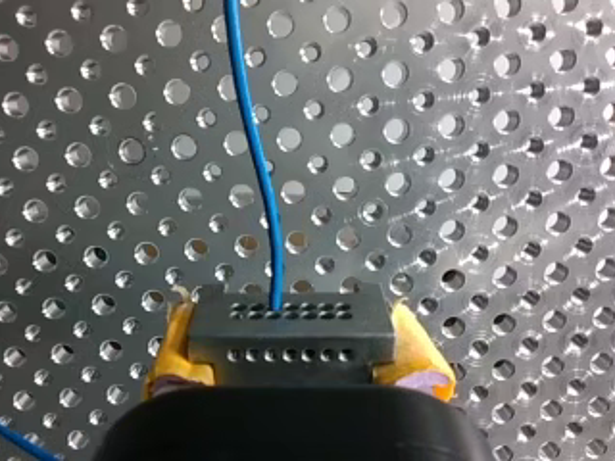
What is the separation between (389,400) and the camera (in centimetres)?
8.3

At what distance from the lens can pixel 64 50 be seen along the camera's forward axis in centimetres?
20.9

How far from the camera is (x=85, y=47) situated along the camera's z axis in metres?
0.208

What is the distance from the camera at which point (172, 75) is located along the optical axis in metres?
0.211

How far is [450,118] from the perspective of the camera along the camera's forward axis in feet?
0.722

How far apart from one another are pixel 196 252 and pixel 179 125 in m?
0.050

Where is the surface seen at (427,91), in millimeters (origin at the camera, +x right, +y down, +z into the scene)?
(44, -51, 216)

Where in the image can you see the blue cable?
[262,162]

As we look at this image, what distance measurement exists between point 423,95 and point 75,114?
13.0 cm

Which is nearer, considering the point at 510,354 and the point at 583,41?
the point at 583,41

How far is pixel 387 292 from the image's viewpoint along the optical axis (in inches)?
9.19

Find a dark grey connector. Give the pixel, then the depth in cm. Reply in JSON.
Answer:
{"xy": [291, 317], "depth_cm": 12.3}

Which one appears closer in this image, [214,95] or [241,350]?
[241,350]

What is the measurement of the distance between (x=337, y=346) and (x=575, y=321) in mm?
160

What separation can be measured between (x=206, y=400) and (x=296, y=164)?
0.483 ft

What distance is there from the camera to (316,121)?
0.217 m

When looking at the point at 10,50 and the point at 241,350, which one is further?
the point at 10,50

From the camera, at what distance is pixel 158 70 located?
0.211m

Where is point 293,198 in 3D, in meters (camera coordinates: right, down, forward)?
(-0.006, -0.012, 0.224)
